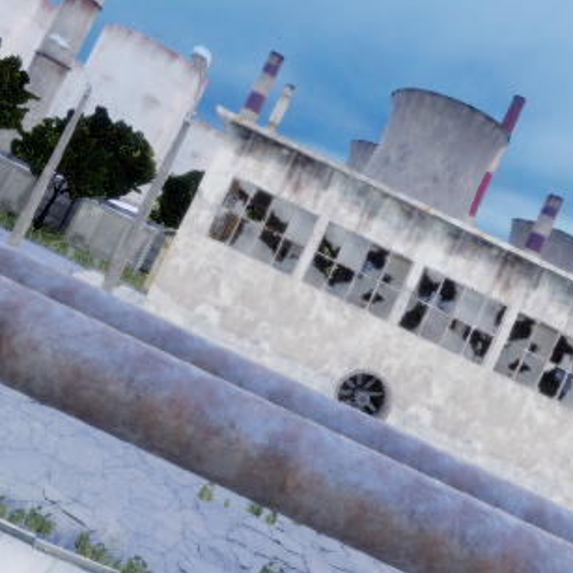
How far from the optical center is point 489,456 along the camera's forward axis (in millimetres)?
23951

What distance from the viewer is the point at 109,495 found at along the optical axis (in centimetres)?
1327

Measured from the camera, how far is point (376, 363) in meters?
23.5

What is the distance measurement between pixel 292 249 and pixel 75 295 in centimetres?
2139

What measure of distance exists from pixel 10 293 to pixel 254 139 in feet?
64.8

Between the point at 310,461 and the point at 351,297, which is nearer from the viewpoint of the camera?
the point at 310,461

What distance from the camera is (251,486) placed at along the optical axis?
3746 millimetres

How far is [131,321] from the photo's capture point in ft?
15.5

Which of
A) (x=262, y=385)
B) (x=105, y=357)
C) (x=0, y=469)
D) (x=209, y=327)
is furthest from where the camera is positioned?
(x=209, y=327)

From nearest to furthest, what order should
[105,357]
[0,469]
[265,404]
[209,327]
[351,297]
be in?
1. [105,357]
2. [265,404]
3. [0,469]
4. [209,327]
5. [351,297]

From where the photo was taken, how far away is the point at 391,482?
12.6 feet

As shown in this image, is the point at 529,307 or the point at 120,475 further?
the point at 529,307

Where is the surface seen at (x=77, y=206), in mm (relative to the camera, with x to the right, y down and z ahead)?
(-15992, -6304, 45217)

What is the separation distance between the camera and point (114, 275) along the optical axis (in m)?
18.4

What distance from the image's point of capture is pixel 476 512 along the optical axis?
3938mm

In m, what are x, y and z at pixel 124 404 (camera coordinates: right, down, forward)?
(-0.96, 0.68, 3.65)

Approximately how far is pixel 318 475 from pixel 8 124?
54.0 metres

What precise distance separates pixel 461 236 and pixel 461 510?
20.4m

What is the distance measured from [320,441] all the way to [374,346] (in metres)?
19.9

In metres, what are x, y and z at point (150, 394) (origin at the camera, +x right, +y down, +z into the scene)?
(-0.81, 0.63, 3.67)

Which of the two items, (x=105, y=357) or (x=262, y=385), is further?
(x=262, y=385)

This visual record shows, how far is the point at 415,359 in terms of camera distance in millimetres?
23535

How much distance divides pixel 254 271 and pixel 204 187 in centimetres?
377
